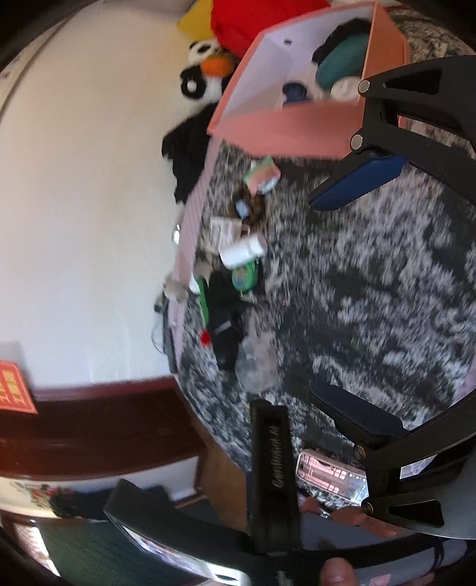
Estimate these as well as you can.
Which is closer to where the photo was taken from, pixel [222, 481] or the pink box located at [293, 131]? pink box located at [293, 131]
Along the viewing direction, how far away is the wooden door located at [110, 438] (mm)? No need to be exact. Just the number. 1125
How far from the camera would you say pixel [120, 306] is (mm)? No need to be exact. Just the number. 718
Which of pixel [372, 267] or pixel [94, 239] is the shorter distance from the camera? pixel [372, 267]
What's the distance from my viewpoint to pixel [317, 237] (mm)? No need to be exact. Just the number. 301
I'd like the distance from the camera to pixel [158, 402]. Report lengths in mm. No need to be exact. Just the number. 1602
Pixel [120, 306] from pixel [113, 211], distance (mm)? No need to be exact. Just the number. 336
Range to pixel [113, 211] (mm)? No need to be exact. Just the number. 583
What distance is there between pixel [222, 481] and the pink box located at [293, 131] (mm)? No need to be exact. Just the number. 2041
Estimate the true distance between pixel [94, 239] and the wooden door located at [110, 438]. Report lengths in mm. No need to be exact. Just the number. 1382
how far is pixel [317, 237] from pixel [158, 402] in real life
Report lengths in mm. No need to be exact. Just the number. 1813
